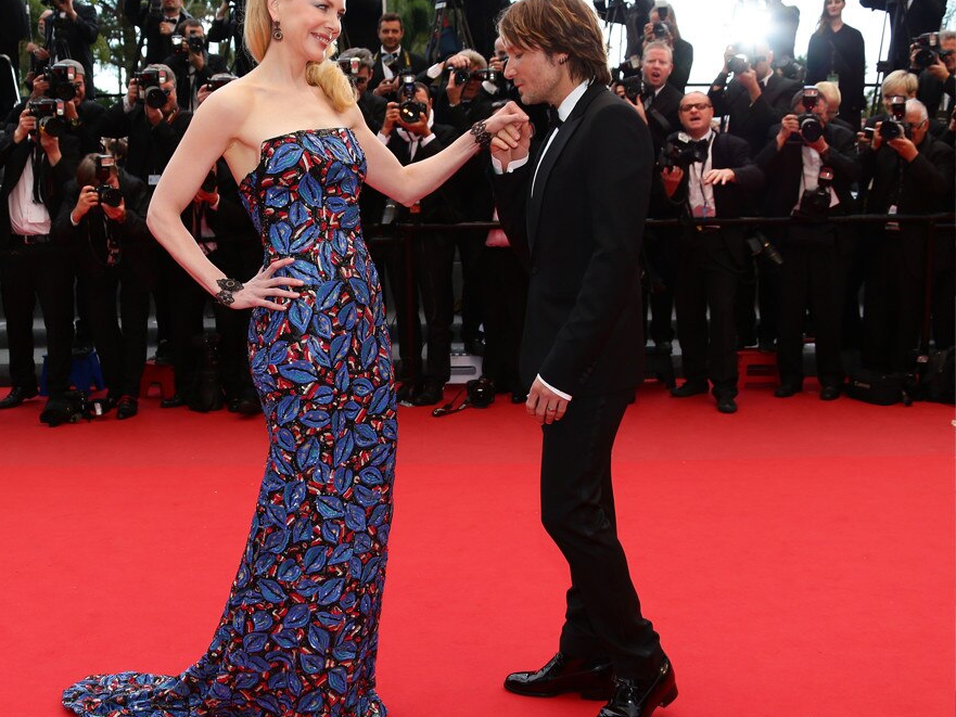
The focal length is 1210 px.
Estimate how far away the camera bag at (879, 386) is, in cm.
671.5
